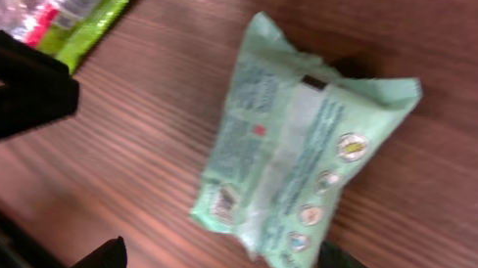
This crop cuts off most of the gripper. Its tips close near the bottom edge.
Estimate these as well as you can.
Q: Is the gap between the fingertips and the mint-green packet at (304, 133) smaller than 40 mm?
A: no
